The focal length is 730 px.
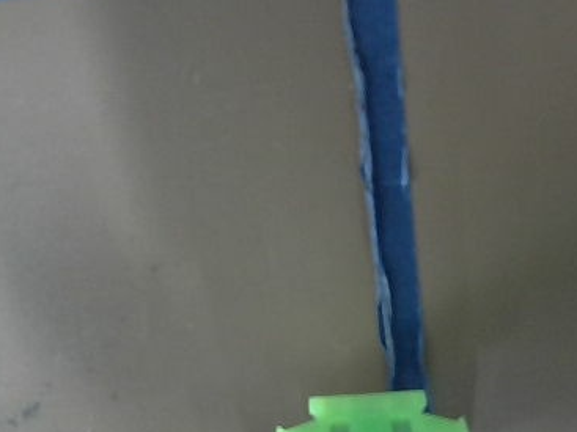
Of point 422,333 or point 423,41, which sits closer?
point 423,41

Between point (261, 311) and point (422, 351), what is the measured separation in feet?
0.120

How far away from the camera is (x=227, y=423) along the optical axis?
0.166m

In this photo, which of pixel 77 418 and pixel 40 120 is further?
pixel 77 418

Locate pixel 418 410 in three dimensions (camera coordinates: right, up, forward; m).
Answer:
(0.026, -0.039, 0.142)

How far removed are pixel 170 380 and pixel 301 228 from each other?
46 mm

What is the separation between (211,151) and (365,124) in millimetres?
30

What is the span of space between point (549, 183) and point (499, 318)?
0.032 metres

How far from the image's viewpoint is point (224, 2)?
0.132 m

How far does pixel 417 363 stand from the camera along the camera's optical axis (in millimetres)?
160

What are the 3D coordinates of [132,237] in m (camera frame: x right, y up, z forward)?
(-0.031, -0.004, 0.149)

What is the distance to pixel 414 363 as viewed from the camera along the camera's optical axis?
0.160 metres

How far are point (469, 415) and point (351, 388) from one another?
29mm

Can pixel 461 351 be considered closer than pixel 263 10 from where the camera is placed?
No

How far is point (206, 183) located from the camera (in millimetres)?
144

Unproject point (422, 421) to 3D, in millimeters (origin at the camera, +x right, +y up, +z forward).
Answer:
(26, -40, 139)

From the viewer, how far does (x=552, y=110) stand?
13.9cm

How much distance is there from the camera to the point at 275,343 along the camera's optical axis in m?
0.158

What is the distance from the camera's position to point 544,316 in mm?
156

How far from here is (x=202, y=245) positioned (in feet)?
0.490

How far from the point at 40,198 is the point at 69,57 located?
0.029 m
